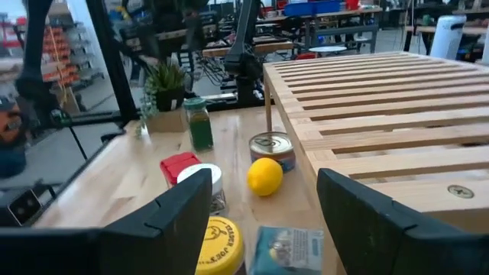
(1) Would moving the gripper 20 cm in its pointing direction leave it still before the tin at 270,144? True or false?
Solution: true
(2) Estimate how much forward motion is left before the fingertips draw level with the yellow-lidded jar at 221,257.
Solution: 2.8 cm
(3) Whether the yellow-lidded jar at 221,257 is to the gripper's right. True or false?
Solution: false
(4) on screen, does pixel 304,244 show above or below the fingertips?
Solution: below
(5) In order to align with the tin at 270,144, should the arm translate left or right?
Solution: right
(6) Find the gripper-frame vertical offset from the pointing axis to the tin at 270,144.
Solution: down by 10.6 cm
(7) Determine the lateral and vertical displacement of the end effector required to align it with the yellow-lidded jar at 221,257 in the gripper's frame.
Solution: left by 2.5 cm and down by 7.4 cm
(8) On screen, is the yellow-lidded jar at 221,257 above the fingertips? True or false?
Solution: false
